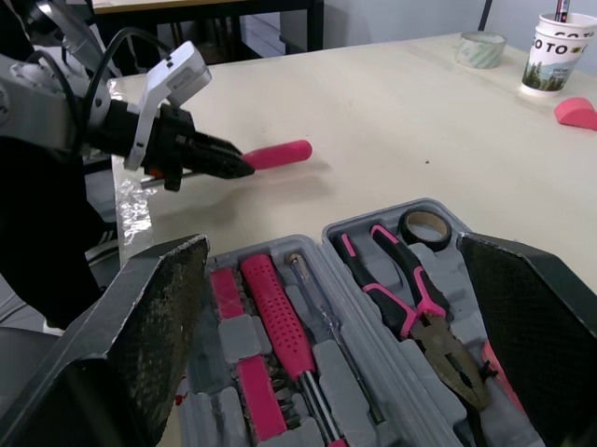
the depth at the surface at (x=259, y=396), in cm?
20
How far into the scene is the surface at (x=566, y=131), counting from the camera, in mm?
466
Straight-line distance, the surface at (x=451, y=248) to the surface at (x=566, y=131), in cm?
32
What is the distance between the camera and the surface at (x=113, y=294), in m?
0.06
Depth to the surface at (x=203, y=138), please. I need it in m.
0.34
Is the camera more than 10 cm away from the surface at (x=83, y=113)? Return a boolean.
true
